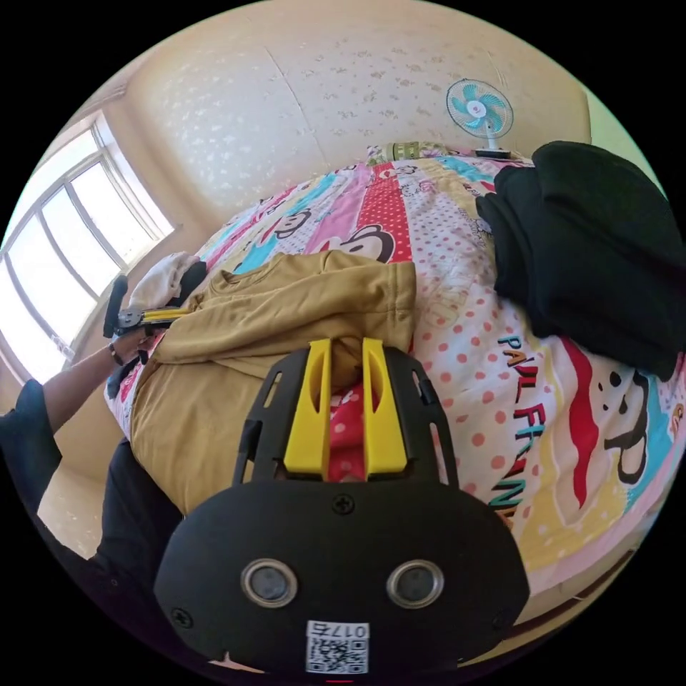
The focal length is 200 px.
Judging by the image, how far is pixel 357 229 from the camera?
15.20 inches

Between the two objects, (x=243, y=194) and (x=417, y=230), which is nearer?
(x=417, y=230)

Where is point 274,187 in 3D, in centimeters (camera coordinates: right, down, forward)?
(-55.5, -132.7, 126.7)

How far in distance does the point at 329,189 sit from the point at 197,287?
750 mm

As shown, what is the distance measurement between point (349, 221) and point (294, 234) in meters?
0.177

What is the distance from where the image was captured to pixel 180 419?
21.8cm

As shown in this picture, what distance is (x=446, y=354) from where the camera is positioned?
0.153 meters

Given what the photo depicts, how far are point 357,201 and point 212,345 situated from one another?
0.565m

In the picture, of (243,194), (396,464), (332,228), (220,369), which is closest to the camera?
(396,464)

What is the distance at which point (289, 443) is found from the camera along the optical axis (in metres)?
0.066

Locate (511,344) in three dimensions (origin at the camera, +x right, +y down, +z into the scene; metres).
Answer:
(0.153, -0.005, 0.142)

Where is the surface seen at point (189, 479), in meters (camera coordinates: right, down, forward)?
(-0.179, 0.150, 0.163)

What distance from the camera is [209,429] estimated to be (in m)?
0.194

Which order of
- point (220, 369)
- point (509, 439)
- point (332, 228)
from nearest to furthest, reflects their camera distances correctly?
point (509, 439) → point (220, 369) → point (332, 228)

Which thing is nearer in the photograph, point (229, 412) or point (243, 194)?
point (229, 412)

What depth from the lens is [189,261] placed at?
24.11 inches

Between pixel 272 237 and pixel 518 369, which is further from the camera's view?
pixel 272 237

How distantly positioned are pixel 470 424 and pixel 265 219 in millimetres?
1001

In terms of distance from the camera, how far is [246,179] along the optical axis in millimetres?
1204

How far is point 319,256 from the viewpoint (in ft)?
1.062

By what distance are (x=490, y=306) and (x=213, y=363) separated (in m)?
0.363

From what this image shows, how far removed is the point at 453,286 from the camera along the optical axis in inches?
7.83

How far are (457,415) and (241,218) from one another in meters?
1.791
